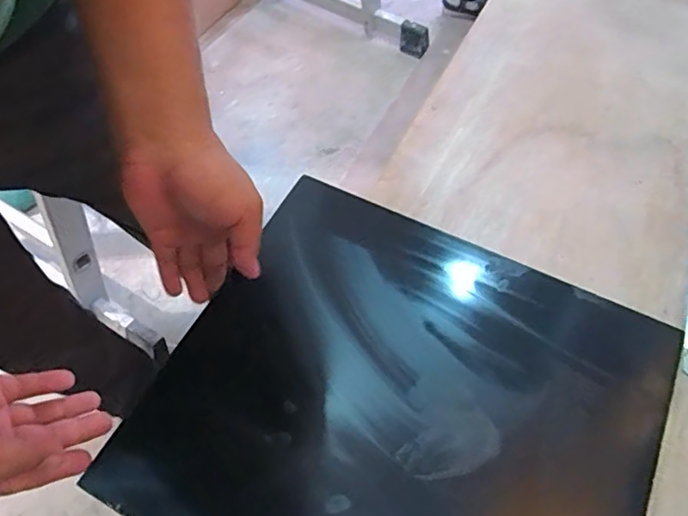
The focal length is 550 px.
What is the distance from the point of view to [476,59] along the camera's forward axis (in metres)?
0.700

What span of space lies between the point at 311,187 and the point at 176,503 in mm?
309

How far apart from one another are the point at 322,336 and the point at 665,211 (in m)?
0.379

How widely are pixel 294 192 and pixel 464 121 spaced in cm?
21.9

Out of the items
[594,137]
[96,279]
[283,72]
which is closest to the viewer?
[594,137]

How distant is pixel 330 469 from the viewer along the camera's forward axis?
41.7 cm

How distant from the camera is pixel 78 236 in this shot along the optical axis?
92.0 cm

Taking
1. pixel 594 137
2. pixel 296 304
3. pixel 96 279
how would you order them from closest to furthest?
pixel 296 304
pixel 594 137
pixel 96 279

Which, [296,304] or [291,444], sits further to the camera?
[296,304]

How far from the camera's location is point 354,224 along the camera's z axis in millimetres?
535

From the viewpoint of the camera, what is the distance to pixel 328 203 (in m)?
0.547

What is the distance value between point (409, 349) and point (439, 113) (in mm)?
298

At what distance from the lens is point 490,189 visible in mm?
590

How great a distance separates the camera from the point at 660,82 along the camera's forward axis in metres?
0.681

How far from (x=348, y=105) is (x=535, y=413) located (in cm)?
108.0

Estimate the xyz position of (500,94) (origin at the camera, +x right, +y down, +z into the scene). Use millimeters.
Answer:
(185, -195, 663)

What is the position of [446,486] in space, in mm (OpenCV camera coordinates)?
(75, 168, 409)

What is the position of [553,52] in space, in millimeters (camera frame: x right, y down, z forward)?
(273, -269, 730)

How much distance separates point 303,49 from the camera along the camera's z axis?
1.494 metres

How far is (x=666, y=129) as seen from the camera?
2.102ft

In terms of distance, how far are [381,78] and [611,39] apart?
31.44 inches

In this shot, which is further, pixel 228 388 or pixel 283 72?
pixel 283 72

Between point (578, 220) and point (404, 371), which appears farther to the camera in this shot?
point (578, 220)
